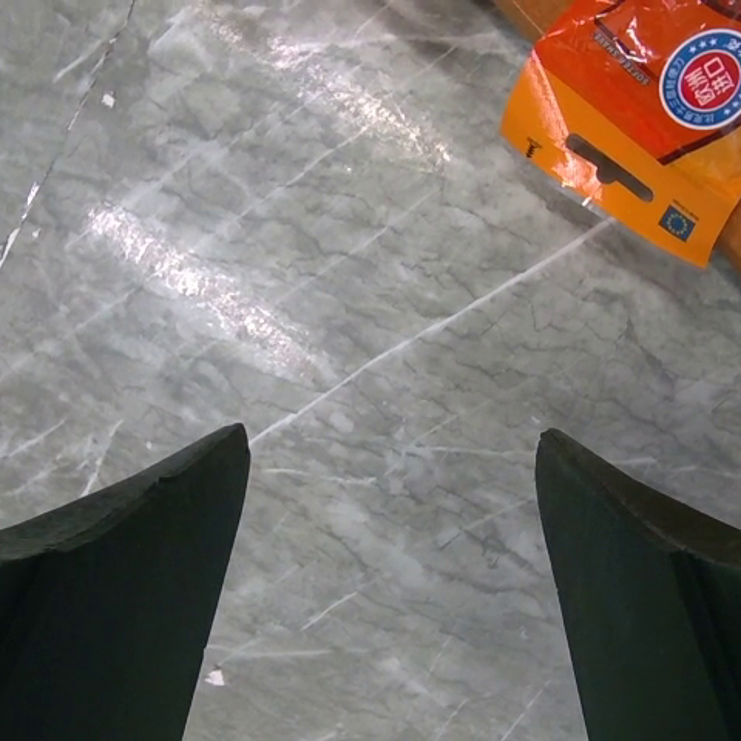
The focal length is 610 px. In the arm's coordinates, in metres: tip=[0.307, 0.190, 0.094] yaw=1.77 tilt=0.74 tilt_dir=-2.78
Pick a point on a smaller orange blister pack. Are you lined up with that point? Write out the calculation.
Smaller orange blister pack: pixel (652, 104)
Going straight down, the gripper lands at: (428, 383)
Offset right in the picture ~ 0.067 m
Offset up in the picture ~ 0.088 m
Picture right, in the arm's axes = (cos(yaw), sin(yaw)) = (cos(1.77), sin(1.77)) = (-0.198, 0.980)
Picture up, in the arm's axes = (-sin(yaw), cos(yaw)) = (-0.980, -0.198)
Move = offset right * picture right + offset up * picture up = 0.067 * (-0.198, 0.980) + 0.088 * (-0.980, -0.198) = (-0.100, 0.048) m
New position = tip + move = (0.307, 0.190) + (-0.100, 0.048) = (0.207, 0.238) m
Length of the move = sqrt((-0.100)**2 + 0.048**2) = 0.111 m
Lined up (within 0.02 m)? 0.111 >= 0.02, so no
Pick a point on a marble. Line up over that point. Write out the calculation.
Marble: pixel (284, 232)
Going straight down, the gripper lands at: (428, 383)
Offset right in the picture ~ -0.055 m
Offset up in the picture ~ 0.057 m
Picture right, in the arm's axes = (cos(yaw), sin(yaw)) = (cos(1.77), sin(1.77)) = (-0.198, 0.980)
Picture up, in the arm's axes = (-sin(yaw), cos(yaw)) = (-0.980, -0.198)
Move = offset right * picture right + offset up * picture up = -0.055 * (-0.198, 0.980) + 0.057 * (-0.980, -0.198) = (-0.045, -0.065) m
New position = tip + move = (0.307, 0.190) + (-0.045, -0.065) = (0.262, 0.125) m
Length of the move = sqrt((-0.045)**2 + (-0.065)**2) = 0.079 m
Lined up already (within 0.02 m)? 0.079 >= 0.02, so no
